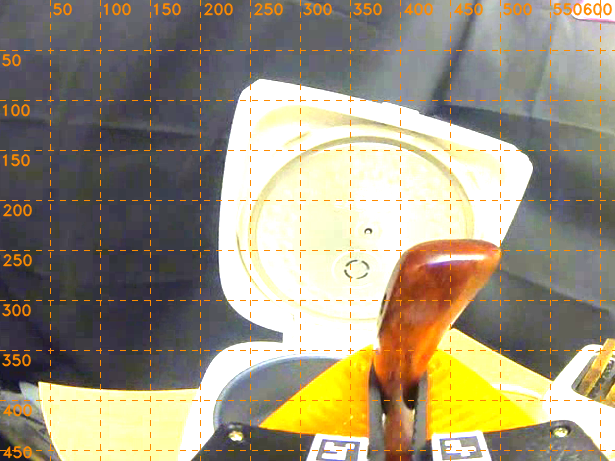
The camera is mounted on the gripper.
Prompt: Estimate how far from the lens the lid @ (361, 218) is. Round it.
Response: 25 centimeters

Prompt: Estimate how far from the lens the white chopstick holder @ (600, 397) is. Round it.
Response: 21 centimeters

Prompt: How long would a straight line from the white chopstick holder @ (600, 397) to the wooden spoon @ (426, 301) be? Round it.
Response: 34 centimeters

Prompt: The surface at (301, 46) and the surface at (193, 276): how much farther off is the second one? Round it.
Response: 20 centimeters

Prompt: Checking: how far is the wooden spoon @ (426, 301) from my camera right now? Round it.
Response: 8 centimeters

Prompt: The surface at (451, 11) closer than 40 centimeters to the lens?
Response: No

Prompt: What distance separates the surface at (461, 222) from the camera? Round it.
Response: 24 centimeters

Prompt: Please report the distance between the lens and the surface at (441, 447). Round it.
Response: 6 centimeters

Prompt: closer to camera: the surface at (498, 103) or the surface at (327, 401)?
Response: The surface at (327, 401)

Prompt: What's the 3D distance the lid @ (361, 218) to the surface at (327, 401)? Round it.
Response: 17 centimeters

